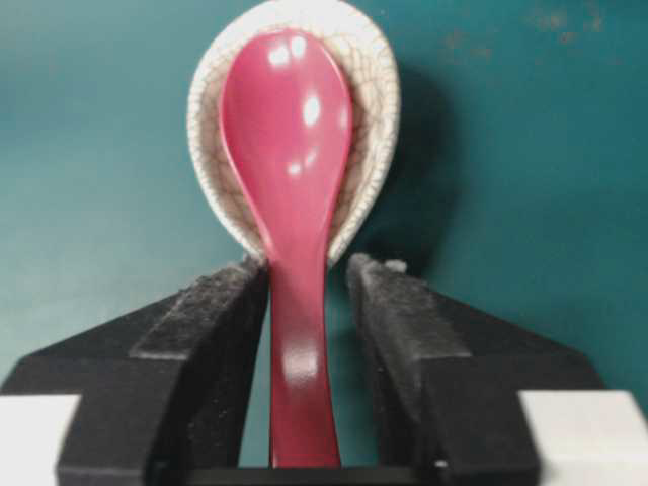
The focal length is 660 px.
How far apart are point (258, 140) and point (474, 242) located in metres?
0.07

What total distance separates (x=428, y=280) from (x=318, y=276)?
0.03 metres

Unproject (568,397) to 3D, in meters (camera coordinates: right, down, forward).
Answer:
(0.033, 0.019, 0.088)

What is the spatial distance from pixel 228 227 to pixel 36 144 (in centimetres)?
10.0

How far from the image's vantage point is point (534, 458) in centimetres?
7.9

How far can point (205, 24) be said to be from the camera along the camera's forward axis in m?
0.24

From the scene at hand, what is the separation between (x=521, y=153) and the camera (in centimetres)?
19.6

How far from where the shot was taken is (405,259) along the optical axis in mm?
191

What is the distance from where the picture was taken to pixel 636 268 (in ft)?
0.58

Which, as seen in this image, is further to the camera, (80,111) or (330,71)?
(80,111)

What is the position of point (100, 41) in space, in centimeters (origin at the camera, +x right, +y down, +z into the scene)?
(-8.3, -8.0, 24.9)

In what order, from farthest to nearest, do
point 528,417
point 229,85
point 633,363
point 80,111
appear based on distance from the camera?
point 80,111 > point 229,85 > point 633,363 > point 528,417

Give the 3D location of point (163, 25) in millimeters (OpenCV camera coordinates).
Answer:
(-58, -84, 245)

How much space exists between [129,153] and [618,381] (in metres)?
0.17

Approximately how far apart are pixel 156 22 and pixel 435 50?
10.6 cm

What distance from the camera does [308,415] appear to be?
0.17m

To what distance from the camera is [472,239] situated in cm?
18.9

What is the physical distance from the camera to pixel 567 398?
0.09 meters

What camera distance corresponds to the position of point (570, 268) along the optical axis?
18.1 cm

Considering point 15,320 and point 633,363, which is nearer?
point 633,363

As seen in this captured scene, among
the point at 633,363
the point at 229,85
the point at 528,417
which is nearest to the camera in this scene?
the point at 528,417

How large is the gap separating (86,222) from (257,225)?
0.07 metres

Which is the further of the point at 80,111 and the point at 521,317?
the point at 80,111
